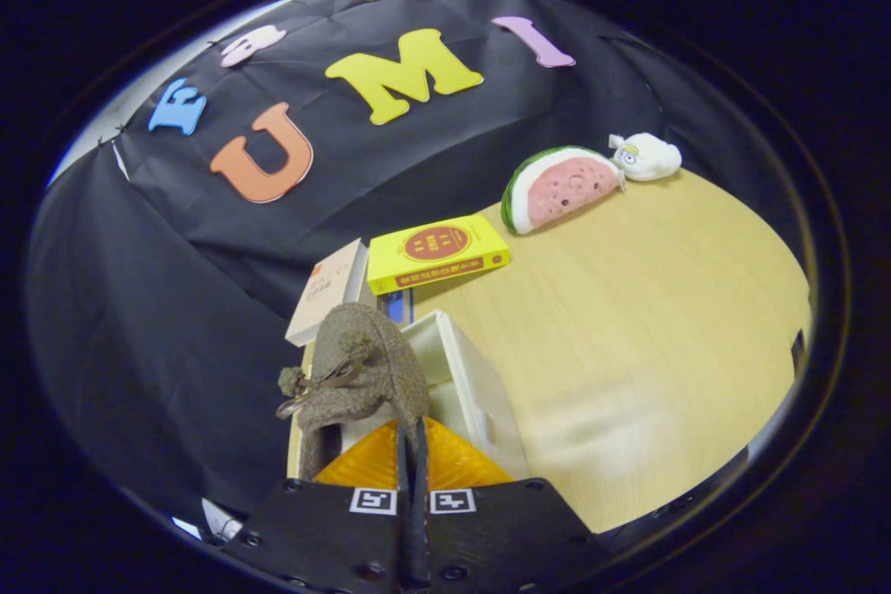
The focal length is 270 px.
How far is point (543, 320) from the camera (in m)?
0.36
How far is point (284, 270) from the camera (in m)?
0.85
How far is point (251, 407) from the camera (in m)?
0.71
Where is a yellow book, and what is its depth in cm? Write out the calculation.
Position in the image: (452, 248)
Edge pixels: (367, 267), (501, 236)
Size in the image = √((501 − 367)² + (267 − 236)²) = 138 px
True size ≈ 26.9 cm
Depth = focal length × true size / size in the image = 270 × 26.9 / 138 = 52.6 cm
